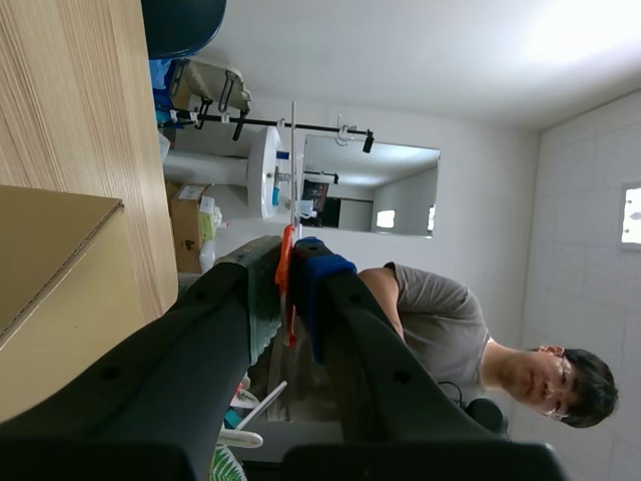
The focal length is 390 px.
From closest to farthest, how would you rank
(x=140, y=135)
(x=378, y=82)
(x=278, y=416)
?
1. (x=140, y=135)
2. (x=278, y=416)
3. (x=378, y=82)

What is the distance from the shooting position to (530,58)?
1680 mm

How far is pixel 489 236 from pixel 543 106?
32.92 inches

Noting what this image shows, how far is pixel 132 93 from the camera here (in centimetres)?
39.7

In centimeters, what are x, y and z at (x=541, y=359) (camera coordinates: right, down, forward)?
(47.6, 26.8, 85.8)

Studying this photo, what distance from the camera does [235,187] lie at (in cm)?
236.0

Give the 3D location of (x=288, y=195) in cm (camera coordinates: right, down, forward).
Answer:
(-23.4, -26.5, 245.8)

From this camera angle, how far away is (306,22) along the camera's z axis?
157.2 centimetres

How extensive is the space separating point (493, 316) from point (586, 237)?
77.0cm

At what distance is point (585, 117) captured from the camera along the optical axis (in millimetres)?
2150

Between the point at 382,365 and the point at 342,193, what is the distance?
2657 millimetres

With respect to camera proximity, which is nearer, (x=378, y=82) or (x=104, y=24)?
(x=104, y=24)

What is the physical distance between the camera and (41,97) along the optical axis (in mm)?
261

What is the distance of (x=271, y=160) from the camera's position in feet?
7.599

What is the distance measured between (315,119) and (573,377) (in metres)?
2.051

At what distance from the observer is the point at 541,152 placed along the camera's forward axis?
2.509 m

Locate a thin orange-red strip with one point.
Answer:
(285, 263)

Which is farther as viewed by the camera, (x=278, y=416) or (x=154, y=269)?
(x=278, y=416)
